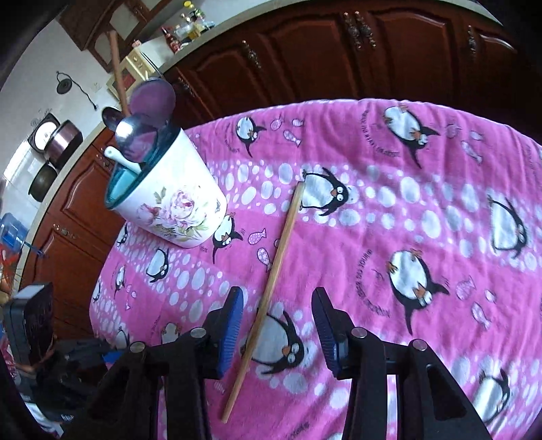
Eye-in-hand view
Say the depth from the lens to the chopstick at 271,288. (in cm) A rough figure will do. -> 17
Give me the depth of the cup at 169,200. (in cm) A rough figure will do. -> 18
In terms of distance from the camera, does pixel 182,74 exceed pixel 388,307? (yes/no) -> Yes
